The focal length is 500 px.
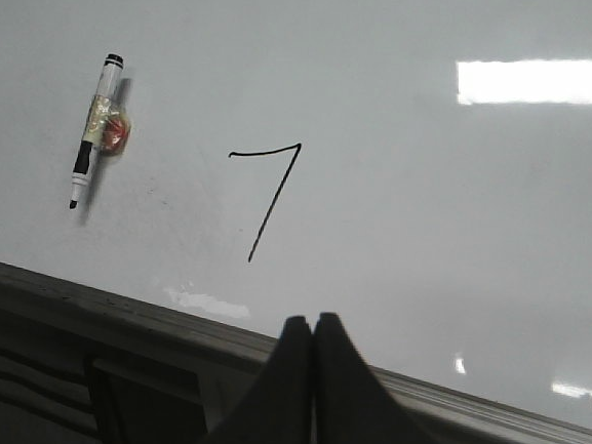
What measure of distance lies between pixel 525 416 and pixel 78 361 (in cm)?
44.7

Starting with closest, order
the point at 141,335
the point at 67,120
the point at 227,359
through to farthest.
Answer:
the point at 227,359 < the point at 141,335 < the point at 67,120

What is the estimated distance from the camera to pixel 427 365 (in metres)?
0.30

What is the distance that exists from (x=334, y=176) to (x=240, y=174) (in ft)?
0.26

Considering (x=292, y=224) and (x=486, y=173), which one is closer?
(x=486, y=173)

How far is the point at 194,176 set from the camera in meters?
0.41

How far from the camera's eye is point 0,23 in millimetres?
579

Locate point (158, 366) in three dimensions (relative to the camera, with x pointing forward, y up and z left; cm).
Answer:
(48.1, -13.6, 12.9)

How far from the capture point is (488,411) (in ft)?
0.92

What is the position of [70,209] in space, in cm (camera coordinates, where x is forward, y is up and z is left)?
(45.7, 1.1, 20.1)

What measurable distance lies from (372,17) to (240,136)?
0.14 meters

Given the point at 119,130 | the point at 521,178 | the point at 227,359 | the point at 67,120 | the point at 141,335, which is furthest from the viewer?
the point at 67,120

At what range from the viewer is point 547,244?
289 mm

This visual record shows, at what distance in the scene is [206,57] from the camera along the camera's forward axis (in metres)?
0.43

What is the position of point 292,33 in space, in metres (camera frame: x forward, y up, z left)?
(0.403, 0.151, 0.002)

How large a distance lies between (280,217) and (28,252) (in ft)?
0.82

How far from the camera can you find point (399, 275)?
12.63 inches

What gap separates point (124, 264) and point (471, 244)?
0.27m

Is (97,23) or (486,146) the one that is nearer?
(486,146)

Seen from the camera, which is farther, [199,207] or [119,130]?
[119,130]

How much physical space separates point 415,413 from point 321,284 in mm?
99

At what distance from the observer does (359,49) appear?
14.67 inches

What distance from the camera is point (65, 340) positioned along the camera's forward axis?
0.54 m
